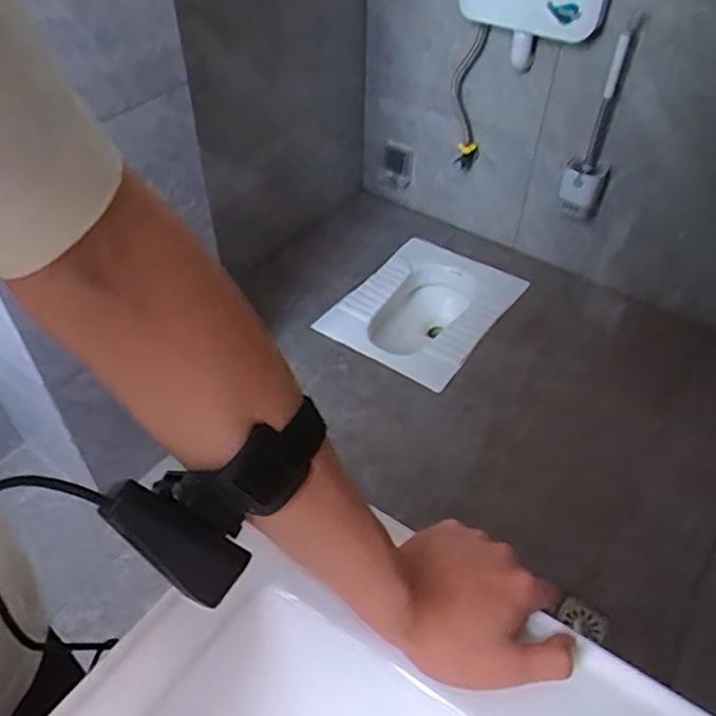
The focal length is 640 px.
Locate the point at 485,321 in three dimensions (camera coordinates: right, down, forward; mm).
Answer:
(334, -96, 1671)

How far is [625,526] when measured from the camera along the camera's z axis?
1423 mm

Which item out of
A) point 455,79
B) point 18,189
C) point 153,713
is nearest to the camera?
point 18,189

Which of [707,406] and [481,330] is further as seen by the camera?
[481,330]

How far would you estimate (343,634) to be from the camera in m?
0.394

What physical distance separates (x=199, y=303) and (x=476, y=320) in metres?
1.472

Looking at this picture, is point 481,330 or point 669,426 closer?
point 669,426

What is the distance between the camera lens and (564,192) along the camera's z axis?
1.477 m

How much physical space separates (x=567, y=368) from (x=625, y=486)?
29.2 centimetres

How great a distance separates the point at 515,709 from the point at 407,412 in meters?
1.145

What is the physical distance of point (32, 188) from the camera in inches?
8.27

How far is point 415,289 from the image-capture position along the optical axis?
1.748 m

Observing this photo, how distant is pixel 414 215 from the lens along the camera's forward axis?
1729mm

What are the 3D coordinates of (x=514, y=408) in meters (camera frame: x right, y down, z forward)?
(0.366, 0.117, 1.486)

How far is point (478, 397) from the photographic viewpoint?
1496mm

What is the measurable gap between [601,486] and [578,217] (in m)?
0.630

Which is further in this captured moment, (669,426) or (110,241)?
(669,426)

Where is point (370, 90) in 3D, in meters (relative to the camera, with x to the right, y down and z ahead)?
(0.029, -0.634, 1.509)

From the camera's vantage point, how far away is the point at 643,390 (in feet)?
4.653

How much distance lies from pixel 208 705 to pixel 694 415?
1.259m

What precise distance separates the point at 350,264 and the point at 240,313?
1412 mm

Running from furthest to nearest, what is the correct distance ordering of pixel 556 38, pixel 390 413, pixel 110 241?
pixel 390 413, pixel 556 38, pixel 110 241

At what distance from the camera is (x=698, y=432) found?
1.356 meters
